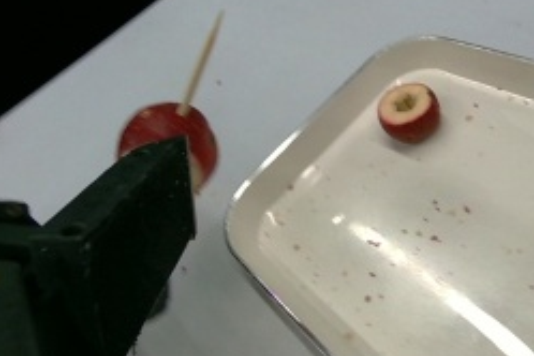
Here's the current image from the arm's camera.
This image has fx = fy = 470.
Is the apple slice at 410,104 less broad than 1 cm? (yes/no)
no

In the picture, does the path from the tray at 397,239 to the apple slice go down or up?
up

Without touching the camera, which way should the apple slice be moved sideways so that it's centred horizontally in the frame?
left

